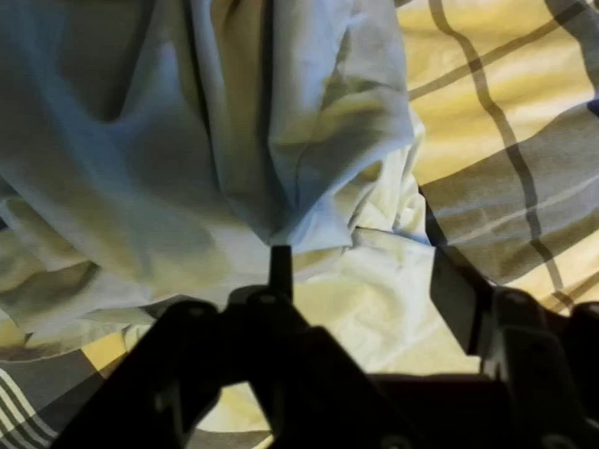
The camera's distance to the point at (107, 197) comes out to twenty-two centimetres.
The nearer to the camera, of the point at (454, 324) and the point at (207, 269), is the point at (454, 324).
The camera is separated from the point at (151, 83) by twenty-one centimetres.
Of the point at (453, 158) and the point at (200, 156), the shallower in depth is the point at (200, 156).
The point at (3, 90) appears at a camera distance of twenty-one centimetres.
